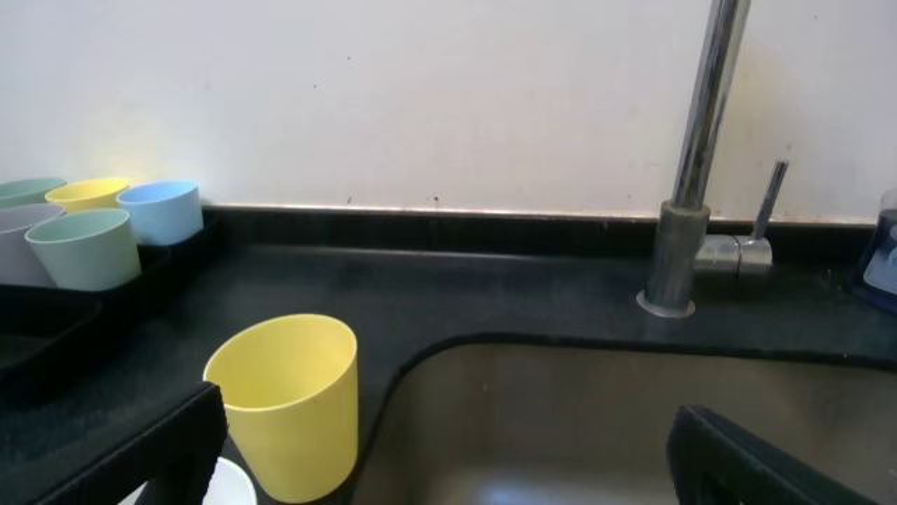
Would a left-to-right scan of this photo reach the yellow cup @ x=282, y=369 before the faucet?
yes

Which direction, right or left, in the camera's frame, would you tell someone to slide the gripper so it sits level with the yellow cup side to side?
left

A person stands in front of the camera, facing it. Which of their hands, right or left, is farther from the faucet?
right

